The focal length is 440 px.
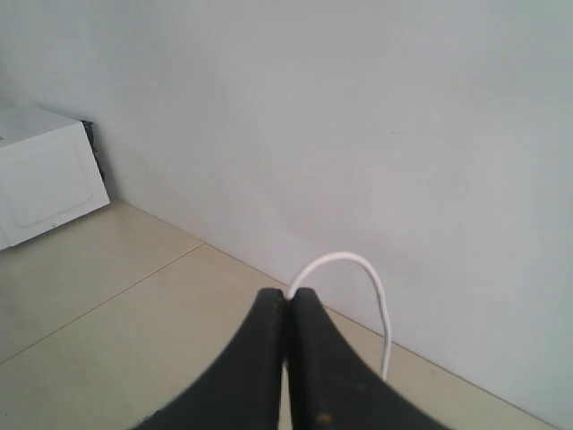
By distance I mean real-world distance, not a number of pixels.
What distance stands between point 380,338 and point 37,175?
3.019ft

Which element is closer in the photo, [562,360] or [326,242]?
[562,360]

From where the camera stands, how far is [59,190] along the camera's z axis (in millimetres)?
1165

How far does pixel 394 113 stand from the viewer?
0.528 m

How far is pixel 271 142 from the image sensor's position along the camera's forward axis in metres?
0.710

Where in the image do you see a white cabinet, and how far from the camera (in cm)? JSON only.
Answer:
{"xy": [45, 175], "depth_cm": 113.2}

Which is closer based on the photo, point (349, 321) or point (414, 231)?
point (414, 231)

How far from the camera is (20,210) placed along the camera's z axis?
111.2 centimetres

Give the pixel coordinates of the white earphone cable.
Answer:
(346,256)

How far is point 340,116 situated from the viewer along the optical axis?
588mm

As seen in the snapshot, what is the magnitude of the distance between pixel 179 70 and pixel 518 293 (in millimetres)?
645

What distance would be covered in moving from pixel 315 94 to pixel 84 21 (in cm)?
66.3

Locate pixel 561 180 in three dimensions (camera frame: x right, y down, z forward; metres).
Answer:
(0.267, -0.016, 0.429)

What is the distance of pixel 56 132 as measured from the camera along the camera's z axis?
1122 millimetres

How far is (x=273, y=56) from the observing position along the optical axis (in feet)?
2.061

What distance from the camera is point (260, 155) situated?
2.447 ft

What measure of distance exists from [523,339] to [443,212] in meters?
0.178

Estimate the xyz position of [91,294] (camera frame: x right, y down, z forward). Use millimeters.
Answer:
(-400, 200, 921)

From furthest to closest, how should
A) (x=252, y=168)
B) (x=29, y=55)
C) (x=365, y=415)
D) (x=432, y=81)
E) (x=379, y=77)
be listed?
1. (x=29, y=55)
2. (x=252, y=168)
3. (x=379, y=77)
4. (x=432, y=81)
5. (x=365, y=415)
